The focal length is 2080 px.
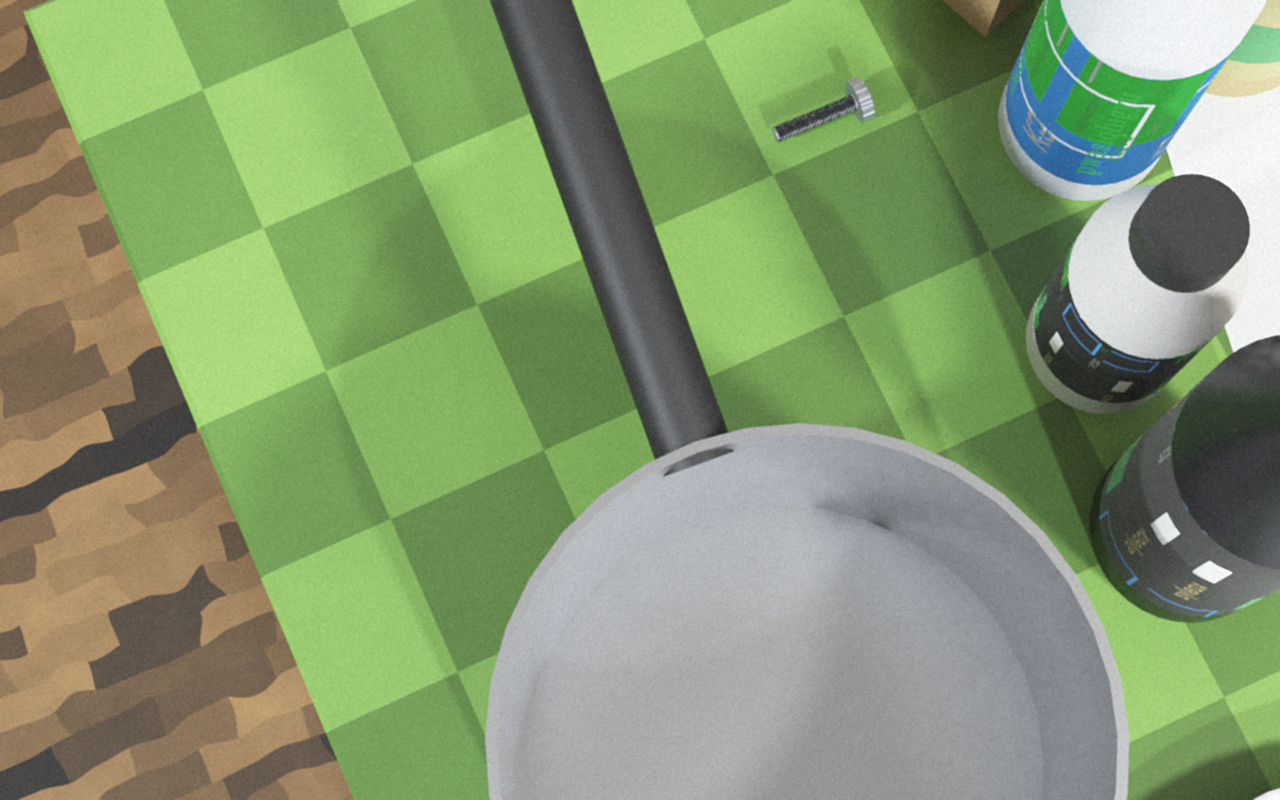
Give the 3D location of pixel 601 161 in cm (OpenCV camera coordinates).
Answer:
(-1.1, -6.6, 57.1)

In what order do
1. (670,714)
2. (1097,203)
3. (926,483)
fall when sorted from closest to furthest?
(926,483) < (670,714) < (1097,203)

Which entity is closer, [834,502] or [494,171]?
[834,502]

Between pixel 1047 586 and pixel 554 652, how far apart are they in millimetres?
157

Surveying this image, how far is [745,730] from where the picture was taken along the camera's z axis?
63.9 cm

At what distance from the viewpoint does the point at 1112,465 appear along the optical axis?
2.148 feet

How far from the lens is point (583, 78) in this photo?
57.4 cm

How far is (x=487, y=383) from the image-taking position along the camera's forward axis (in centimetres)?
66.9

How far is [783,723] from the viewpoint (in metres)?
0.640

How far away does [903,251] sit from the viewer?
68.0cm

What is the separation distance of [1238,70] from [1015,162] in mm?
76

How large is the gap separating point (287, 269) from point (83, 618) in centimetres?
88.6

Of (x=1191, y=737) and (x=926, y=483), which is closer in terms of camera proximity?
(x=926, y=483)

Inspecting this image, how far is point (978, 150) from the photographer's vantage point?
688 millimetres

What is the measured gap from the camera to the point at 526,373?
67.0 cm

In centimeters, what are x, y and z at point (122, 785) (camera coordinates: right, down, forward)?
(-36.5, 27.2, 146.5)

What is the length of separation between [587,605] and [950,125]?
200 mm
